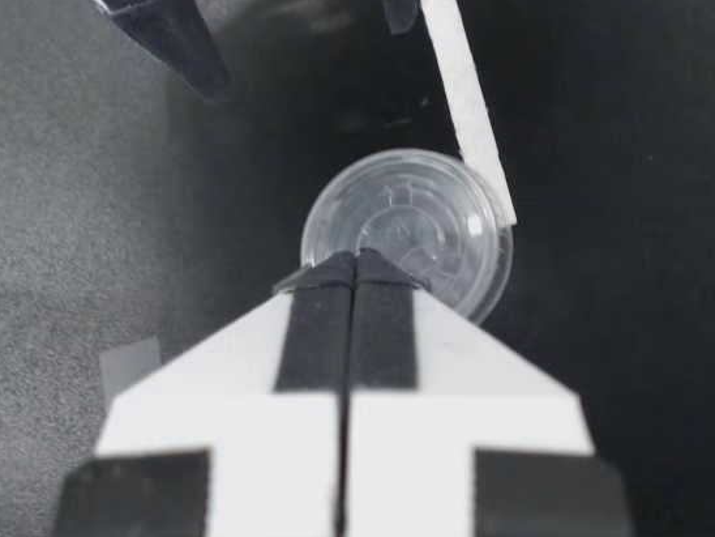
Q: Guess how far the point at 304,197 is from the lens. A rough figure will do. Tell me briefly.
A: Close to 0.23 metres.
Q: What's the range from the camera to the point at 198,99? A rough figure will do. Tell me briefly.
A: I'd estimate 0.24 metres.
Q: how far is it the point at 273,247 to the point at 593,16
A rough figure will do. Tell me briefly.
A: Somewhere around 0.10 metres.
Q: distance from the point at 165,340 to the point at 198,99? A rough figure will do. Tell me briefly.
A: About 0.07 metres, straight-line.
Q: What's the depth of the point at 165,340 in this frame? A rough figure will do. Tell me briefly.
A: Looks like 0.23 metres.
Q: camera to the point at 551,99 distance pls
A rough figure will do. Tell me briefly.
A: It's 0.21 metres away.
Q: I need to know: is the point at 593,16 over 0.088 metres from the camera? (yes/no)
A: Yes
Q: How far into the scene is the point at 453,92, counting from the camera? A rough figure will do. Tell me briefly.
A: It's roughly 0.22 metres from the lens.
